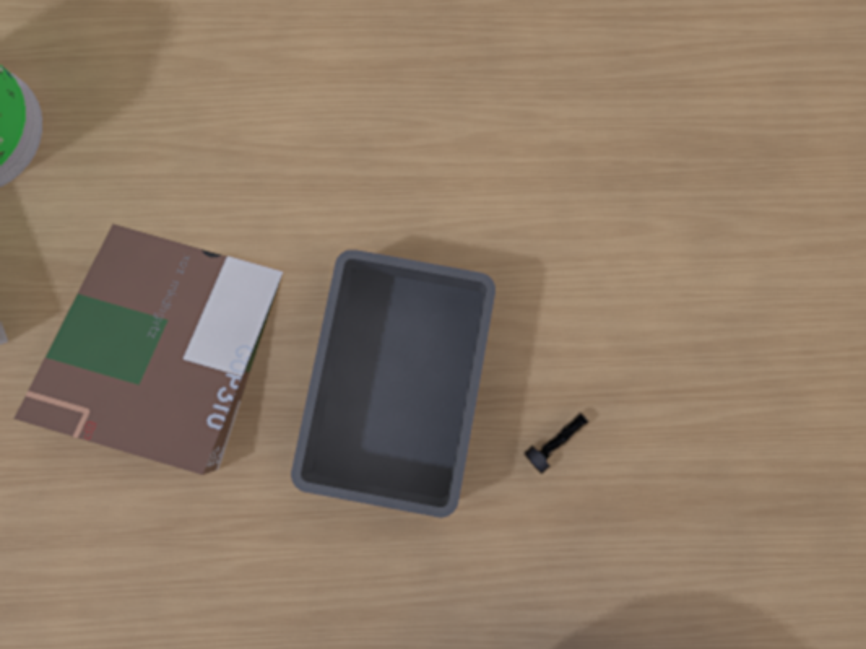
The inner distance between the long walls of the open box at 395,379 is 56 mm.
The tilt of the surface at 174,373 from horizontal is 15°.
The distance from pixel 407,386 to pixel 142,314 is 113 mm.
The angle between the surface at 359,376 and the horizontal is 0°.
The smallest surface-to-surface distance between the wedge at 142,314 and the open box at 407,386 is 26 mm.
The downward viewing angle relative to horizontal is 85°.
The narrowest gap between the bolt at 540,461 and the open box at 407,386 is 23 mm.
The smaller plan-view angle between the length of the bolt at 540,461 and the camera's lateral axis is 40°.
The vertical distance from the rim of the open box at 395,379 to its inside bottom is 31 mm.
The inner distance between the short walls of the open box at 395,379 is 85 mm.
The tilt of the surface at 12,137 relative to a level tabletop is 90°.
